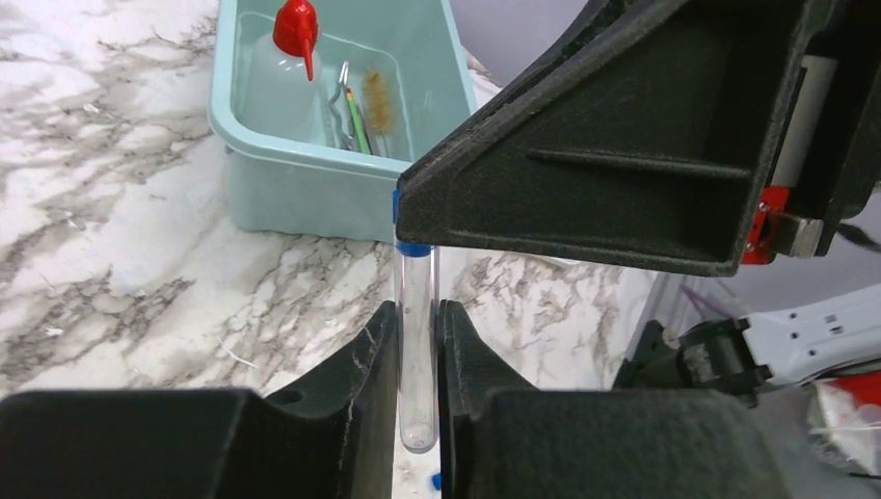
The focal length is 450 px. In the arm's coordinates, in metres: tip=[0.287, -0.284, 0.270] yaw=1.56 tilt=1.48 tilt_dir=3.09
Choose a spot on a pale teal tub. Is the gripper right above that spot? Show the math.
Pale teal tub: at (303, 187)
Going straight down, the gripper lands at: (422, 311)
Error right in the image ≈ -0.036 m
Error up in the image ≈ 0.169 m
Image right, in the arm's axes = (cos(yaw), sin(yaw)) = (cos(1.56), sin(1.56)) = (0.011, 1.000)
Image up, in the arm's axes = (-sin(yaw), cos(yaw)) = (-1.000, 0.011)
Move = error right × image right + error up × image up = -0.036 × (0.011, 1.000) + 0.169 × (-1.000, 0.011) = (-0.169, -0.034) m
New position = tip + move = (0.287, -0.284) + (-0.169, -0.034) = (0.118, -0.318) m
Distance to move = √((-0.169)² + (-0.034)²) = 0.172 m
Lined up (within 0.02 m)? 0.172 ≥ 0.02, so no
